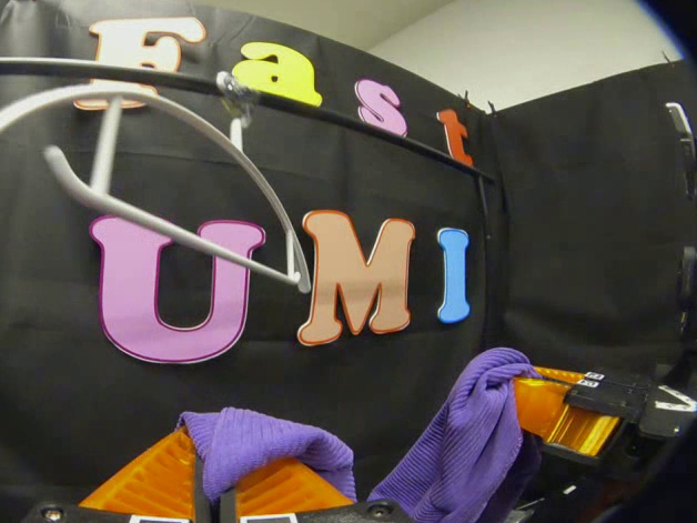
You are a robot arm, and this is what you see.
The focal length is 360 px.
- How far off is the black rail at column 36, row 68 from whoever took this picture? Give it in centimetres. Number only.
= 15.1
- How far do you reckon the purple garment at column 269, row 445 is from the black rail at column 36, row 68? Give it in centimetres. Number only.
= 31.7
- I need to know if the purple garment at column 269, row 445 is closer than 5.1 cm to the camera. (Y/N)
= N.
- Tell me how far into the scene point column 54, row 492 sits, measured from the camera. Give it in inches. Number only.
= 13.1
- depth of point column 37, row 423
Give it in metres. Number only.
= 0.346
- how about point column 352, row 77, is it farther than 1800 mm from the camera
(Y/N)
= N.
